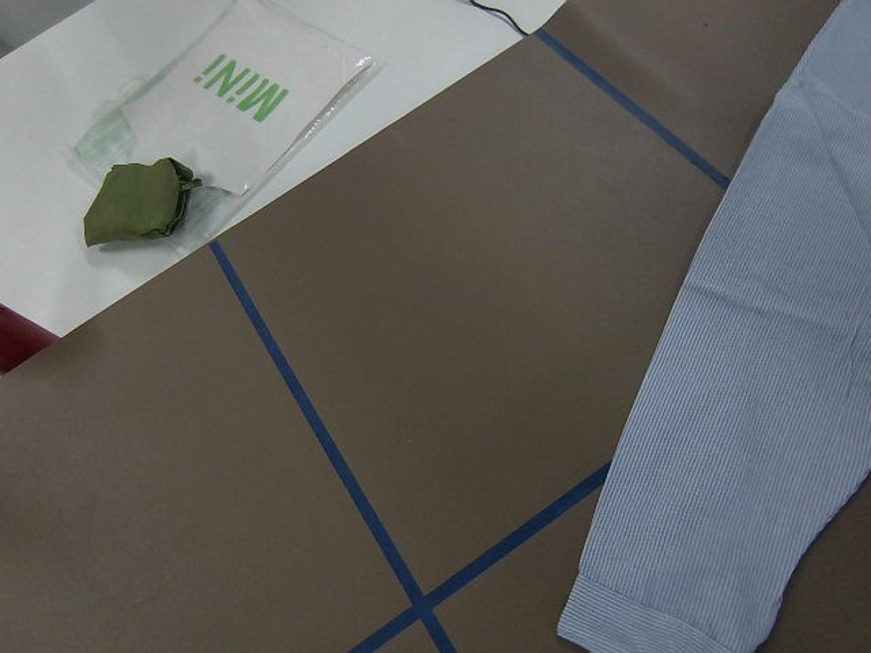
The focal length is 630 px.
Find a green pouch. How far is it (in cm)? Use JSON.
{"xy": [136, 204], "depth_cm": 76.0}
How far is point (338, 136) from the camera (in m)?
0.797
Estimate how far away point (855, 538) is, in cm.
41.1
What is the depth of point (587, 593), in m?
0.423
